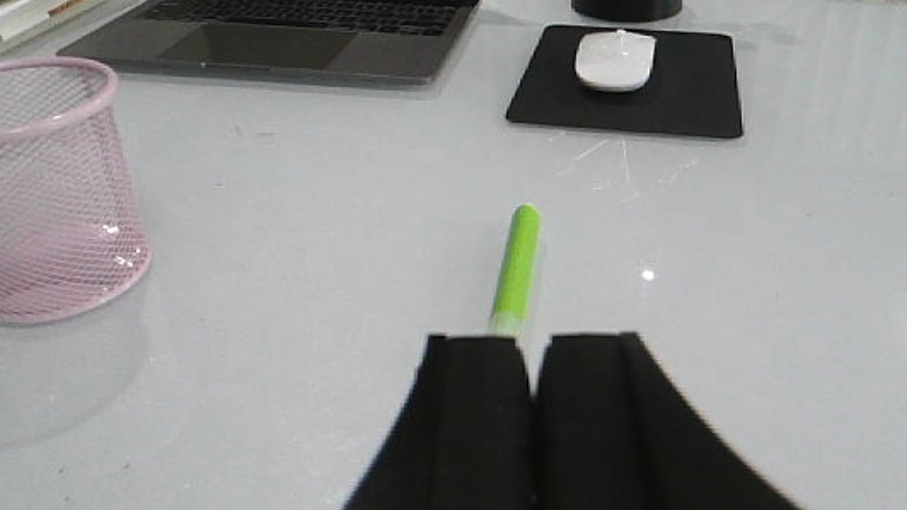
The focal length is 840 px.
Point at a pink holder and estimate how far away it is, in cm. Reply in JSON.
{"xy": [48, 188], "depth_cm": 37.0}
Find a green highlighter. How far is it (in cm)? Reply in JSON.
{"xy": [517, 266], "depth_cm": 41.8}
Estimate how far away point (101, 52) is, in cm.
67.2
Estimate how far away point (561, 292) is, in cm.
41.6
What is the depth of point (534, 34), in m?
0.74
